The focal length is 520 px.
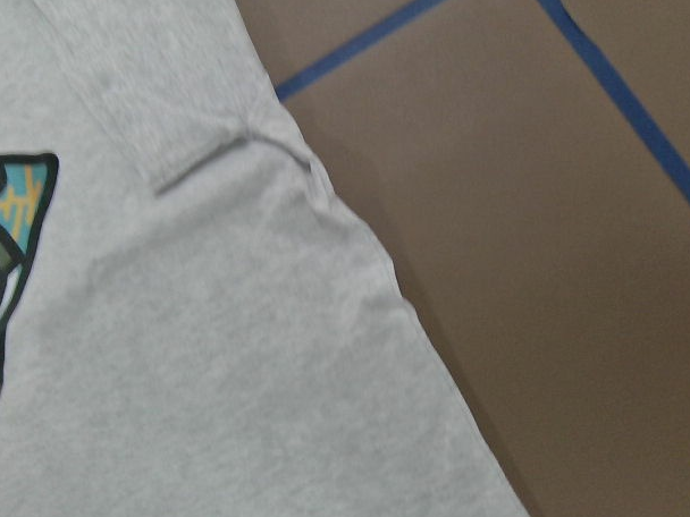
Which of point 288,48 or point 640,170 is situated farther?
point 288,48

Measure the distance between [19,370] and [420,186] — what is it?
247mm

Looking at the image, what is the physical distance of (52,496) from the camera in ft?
0.93

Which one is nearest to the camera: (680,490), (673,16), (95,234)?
(680,490)

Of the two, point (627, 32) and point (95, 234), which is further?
point (95, 234)

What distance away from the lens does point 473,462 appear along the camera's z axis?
0.803 feet

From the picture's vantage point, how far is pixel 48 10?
0.33 metres

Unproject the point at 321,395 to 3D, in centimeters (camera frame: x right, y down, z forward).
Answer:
(-1.2, 6.9, 26.3)

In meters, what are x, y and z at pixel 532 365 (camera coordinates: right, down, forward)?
(0.088, 0.050, 0.246)

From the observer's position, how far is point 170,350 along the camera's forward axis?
0.28 m

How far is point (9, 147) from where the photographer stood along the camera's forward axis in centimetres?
32.2

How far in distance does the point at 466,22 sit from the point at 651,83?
95mm

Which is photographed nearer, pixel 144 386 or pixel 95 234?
pixel 144 386

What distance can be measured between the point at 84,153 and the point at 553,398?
28.9 centimetres

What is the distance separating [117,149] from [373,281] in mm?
170

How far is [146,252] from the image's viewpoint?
0.29 metres

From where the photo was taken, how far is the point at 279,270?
0.28 m

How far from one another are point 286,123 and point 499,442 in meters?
0.19

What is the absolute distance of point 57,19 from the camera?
0.32 metres

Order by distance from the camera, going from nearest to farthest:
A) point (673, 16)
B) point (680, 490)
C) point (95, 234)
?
point (680, 490)
point (673, 16)
point (95, 234)

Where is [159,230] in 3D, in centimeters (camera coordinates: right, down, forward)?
(-10.3, -1.5, 29.2)

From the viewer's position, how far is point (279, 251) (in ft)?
0.91

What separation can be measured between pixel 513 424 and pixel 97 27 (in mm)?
325
